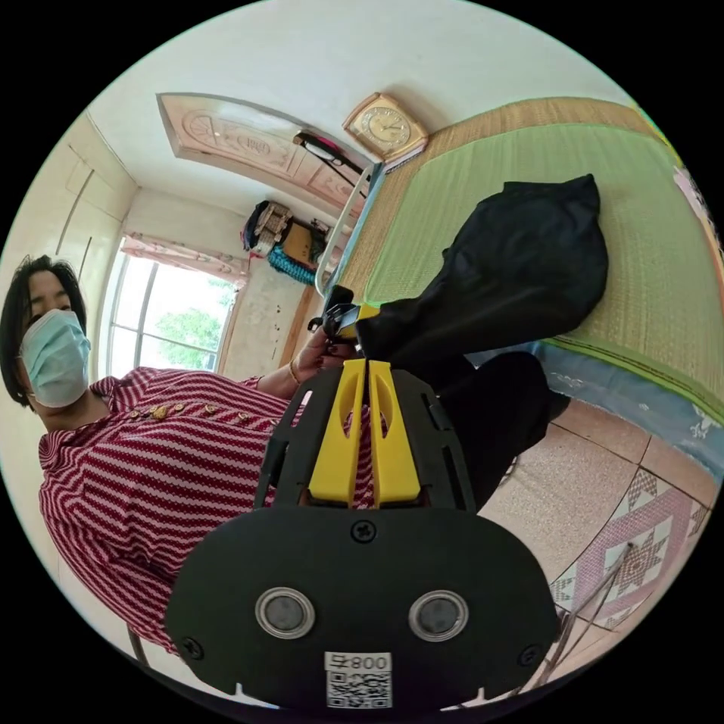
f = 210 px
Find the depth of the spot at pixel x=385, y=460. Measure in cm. about 6.7 centimeters
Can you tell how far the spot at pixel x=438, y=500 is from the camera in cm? about 5.4 centimeters
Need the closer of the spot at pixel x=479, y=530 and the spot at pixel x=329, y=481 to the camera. the spot at pixel x=479, y=530
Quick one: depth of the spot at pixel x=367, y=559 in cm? about 3.7 centimeters
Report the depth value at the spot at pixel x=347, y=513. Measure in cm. about 4.7 centimeters
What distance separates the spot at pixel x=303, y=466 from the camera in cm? about 6.4 centimeters
